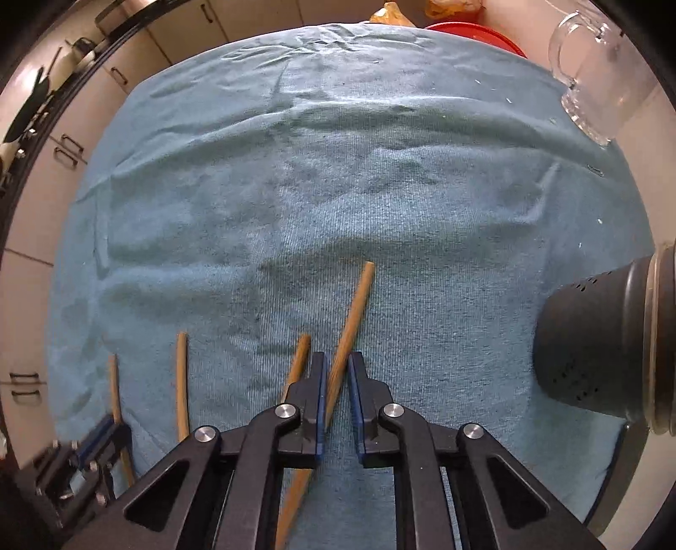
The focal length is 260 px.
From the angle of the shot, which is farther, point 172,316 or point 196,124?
point 196,124

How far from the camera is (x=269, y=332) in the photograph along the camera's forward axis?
0.428 feet

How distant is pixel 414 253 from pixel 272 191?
8.9cm

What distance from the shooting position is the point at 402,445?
62 millimetres

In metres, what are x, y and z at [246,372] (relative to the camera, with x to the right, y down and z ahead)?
(-0.046, 0.042, 0.128)

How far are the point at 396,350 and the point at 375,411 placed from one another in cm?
5.0

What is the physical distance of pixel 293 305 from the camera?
0.13m

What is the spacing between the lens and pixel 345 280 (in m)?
0.13

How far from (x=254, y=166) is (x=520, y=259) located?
0.17 metres

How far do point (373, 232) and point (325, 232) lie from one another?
0.03 meters

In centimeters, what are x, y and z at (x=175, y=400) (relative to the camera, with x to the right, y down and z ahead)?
(-9.8, 6.6, 13.0)

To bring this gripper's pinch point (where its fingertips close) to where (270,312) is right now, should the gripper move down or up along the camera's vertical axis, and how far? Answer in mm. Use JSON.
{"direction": "up", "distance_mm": 26}

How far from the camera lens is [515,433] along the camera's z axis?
0.11m

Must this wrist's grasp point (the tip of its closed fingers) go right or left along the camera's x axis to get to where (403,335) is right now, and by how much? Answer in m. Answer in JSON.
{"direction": "right", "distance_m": 0.034}

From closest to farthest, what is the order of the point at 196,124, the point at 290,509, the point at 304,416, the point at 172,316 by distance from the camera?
the point at 304,416, the point at 290,509, the point at 172,316, the point at 196,124

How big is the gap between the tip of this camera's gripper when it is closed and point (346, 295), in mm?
36

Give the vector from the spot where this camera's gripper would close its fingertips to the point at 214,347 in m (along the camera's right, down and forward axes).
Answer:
(-0.067, -0.006, 0.003)

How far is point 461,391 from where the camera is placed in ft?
0.38

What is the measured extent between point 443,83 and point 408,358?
21.7 centimetres

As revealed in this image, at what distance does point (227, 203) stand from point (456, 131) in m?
0.16

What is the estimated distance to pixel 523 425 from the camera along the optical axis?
10.7 cm

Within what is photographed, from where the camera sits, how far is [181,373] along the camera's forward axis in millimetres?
130

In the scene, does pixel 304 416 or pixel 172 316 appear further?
pixel 172 316

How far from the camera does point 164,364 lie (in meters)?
0.13

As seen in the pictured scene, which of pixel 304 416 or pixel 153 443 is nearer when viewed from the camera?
pixel 304 416

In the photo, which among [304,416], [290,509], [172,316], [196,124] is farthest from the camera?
[196,124]

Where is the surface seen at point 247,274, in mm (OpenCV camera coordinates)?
(-47, -10, 137)
